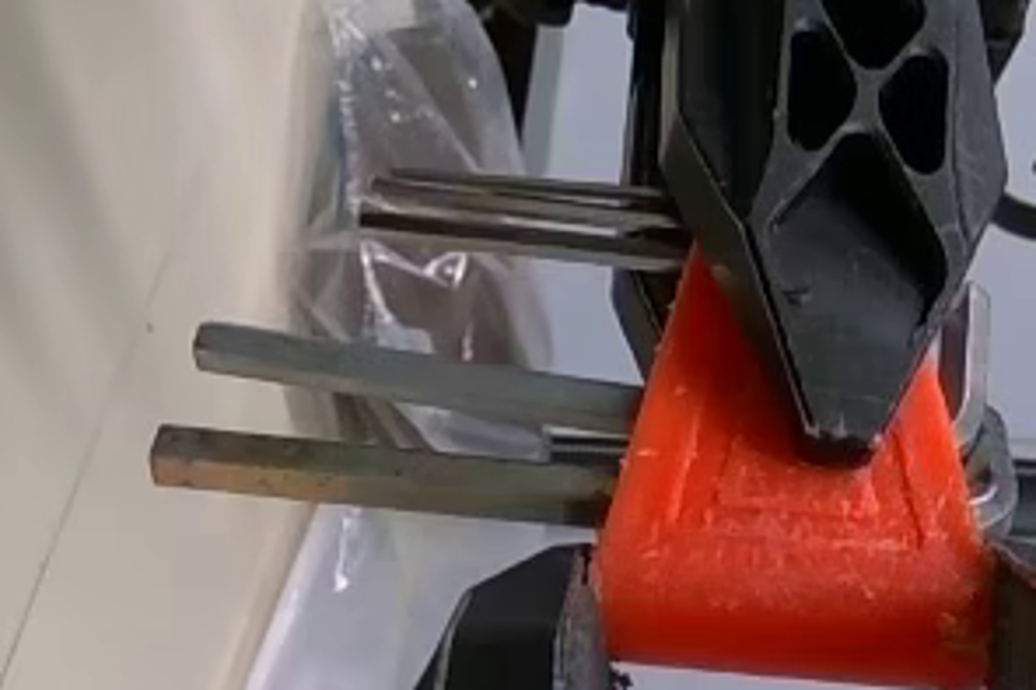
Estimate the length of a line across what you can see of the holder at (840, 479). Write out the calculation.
Physical size ≈ 2.5 cm
Endpoints: (629, 455), (970, 494)
Size in pixels = sqrt((970 - 629)^2 + (494 - 455)^2) = 343 px
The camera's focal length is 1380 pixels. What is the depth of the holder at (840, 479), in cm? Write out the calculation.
Depth = focal length * physical size / size in pixels = 1380 * 2.5 / 343 = 10.1 cm
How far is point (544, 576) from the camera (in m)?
0.089
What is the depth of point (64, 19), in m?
0.359
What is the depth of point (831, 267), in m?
0.104
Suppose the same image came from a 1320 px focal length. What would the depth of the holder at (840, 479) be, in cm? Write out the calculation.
Depth = focal length * physical size / size in pixels = 1320 * 2.5 / 343 = 9.6 cm
